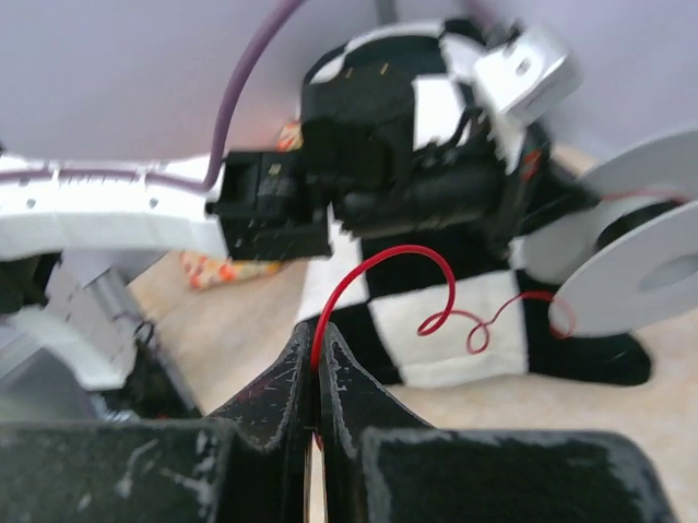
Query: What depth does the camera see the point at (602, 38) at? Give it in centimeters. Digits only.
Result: 66.3
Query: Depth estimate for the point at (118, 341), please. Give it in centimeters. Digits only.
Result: 54.5
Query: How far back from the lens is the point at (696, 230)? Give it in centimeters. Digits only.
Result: 33.8
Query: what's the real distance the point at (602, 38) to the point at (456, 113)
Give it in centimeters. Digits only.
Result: 25.3
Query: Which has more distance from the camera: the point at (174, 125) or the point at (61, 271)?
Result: point at (174, 125)
